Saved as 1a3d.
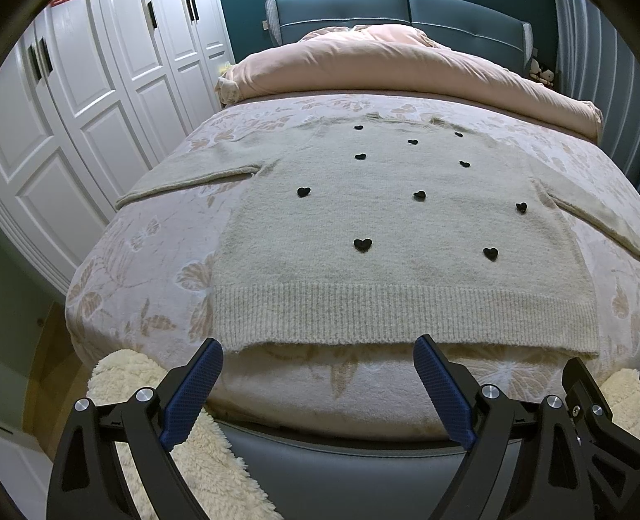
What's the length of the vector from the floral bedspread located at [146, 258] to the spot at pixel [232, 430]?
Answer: Around 27.6 centimetres.
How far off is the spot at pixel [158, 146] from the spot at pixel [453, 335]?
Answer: Estimated: 151.6 centimetres.
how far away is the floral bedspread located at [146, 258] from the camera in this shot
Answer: Depth: 32.3 centimetres.
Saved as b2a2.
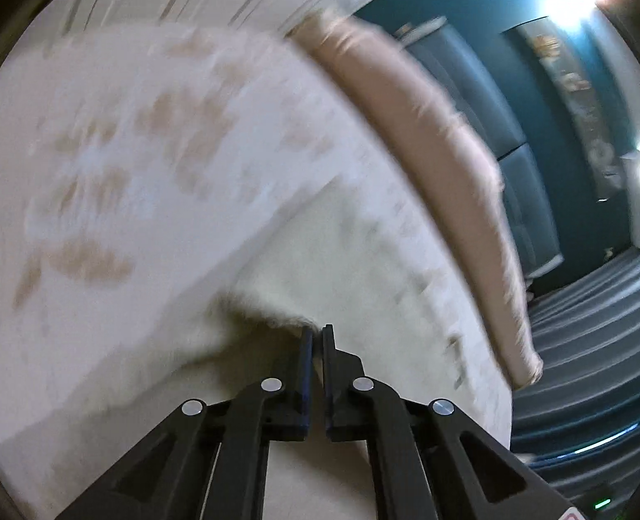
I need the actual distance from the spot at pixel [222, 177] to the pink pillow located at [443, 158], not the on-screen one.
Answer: Just about 53.9 centimetres.
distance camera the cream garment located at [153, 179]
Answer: Close to 14.3 centimetres.
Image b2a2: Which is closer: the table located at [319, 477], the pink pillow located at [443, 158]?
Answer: The table is in front.
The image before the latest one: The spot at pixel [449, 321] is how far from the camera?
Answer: 19.4 centimetres or so.
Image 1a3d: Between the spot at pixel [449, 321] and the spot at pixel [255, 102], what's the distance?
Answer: 89.0 centimetres or so.
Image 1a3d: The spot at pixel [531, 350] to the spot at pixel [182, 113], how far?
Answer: It comes to 177.6 centimetres.
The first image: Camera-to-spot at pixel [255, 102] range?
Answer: Its depth is about 75.5 centimetres.
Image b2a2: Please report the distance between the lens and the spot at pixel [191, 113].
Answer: 18.5 centimetres, roughly.
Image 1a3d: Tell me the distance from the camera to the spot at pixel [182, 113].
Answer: I'd say 121.7 centimetres.
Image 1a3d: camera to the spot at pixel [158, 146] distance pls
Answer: I'd estimate 109.8 centimetres.
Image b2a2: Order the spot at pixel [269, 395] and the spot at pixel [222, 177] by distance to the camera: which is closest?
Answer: I'd say the spot at pixel [269, 395].
